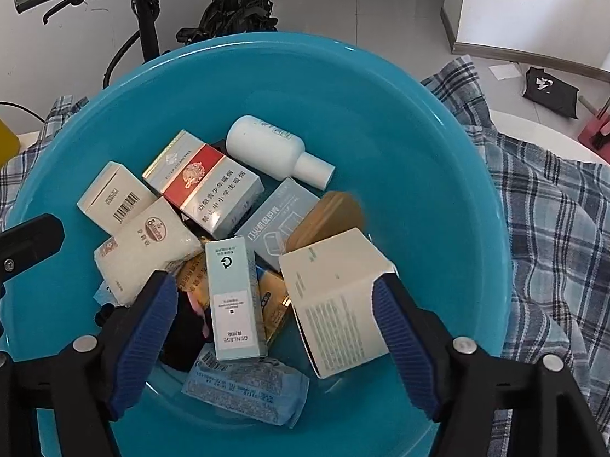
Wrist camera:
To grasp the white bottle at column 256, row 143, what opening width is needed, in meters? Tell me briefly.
The true width of the white bottle at column 256, row 143 is 0.037 meters.
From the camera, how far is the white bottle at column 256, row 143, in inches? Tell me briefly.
In camera coordinates, the white bottle at column 256, row 143 has a depth of 10.5 inches.
